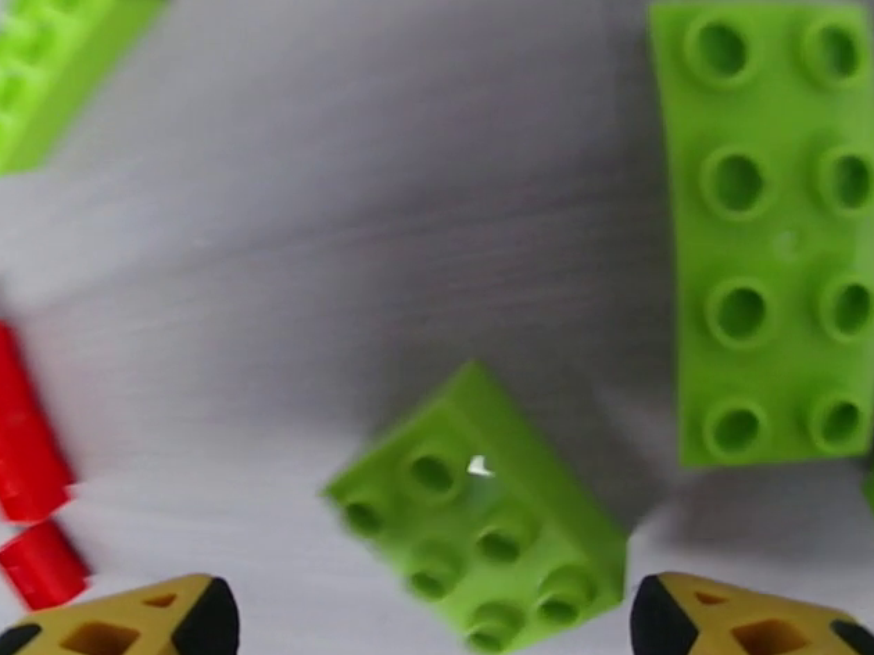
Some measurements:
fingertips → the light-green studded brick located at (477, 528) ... 0.7 in
